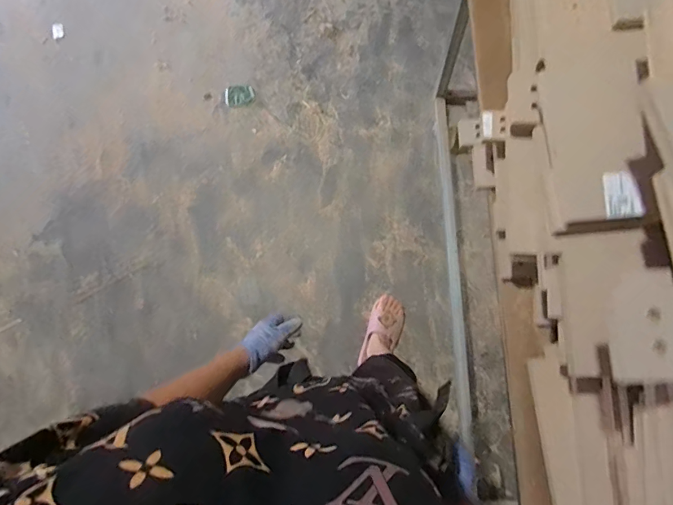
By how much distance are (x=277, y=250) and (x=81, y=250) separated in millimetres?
633

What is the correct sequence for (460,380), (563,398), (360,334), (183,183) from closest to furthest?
(563,398), (460,380), (360,334), (183,183)

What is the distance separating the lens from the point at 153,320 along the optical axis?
52.72 inches

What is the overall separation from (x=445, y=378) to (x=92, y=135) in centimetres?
134.1

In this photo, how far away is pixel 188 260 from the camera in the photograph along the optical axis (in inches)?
52.68

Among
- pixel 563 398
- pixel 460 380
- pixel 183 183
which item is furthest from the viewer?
pixel 183 183

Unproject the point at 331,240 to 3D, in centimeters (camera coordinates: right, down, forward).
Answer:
(-1.3, -3.6, 130.0)

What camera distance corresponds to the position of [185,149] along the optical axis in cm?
139.1

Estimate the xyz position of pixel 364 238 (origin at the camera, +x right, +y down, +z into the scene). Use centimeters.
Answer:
(8.4, -4.2, 128.0)

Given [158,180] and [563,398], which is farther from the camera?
[158,180]

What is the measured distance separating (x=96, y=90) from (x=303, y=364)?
4.472ft

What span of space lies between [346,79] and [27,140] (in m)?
1.095

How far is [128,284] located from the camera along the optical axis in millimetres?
1355

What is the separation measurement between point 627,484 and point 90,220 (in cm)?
148.2

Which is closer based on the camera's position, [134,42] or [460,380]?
[460,380]

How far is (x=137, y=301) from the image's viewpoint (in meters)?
1.353

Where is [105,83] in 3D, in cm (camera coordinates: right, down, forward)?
(-77.0, -56.4, 143.7)

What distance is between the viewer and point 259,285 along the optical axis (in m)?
1.301

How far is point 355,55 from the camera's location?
4.574ft

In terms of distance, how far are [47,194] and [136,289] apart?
0.452 meters

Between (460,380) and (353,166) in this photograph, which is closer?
(460,380)

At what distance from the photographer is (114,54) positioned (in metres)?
1.454

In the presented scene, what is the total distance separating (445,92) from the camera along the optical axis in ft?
3.727
